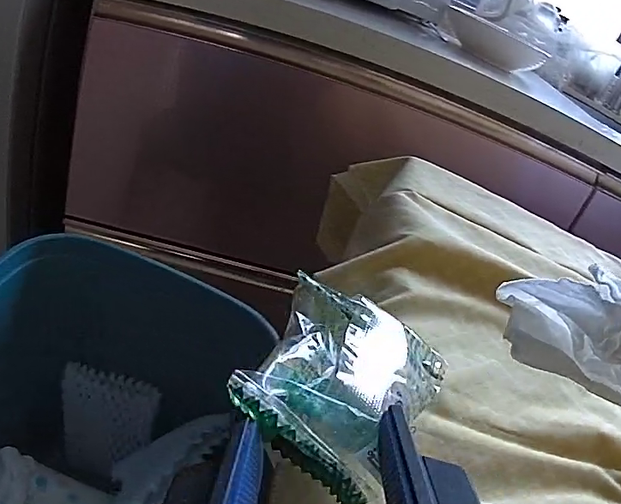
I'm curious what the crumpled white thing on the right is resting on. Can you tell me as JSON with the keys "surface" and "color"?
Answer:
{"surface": "draped cloth", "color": "yellow"}
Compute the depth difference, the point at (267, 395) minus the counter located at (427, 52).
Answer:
-466 mm
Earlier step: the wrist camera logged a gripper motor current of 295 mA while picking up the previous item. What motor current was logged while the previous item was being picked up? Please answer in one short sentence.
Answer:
The logged motor current was 295 mA.
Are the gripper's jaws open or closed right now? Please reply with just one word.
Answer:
Open
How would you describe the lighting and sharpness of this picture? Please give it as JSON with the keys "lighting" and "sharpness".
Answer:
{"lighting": "uneven, with bright light at the top right and darker areas on the left", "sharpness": "somewhat soft and grainy"}
